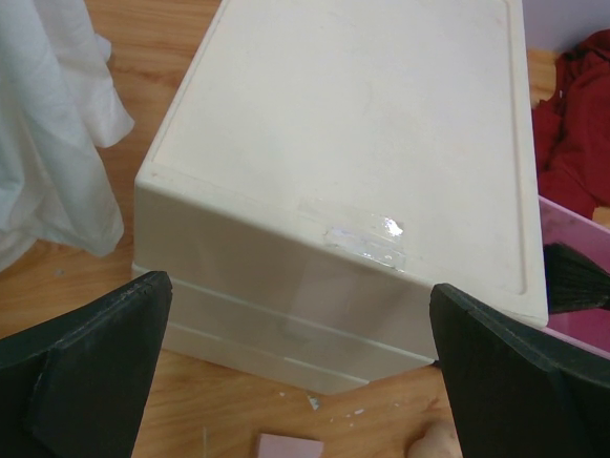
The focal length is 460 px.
The side-to-side move that centers the gripper on the black brush is 0.133 meters right.
The camera is separated from the black brush by 0.212 meters.
